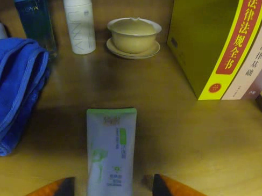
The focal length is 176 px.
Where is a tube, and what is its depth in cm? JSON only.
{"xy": [111, 165], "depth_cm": 15.2}
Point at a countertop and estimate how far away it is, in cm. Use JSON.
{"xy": [205, 137], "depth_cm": 18.5}
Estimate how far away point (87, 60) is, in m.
0.29
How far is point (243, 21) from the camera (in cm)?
11.4
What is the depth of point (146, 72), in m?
0.26
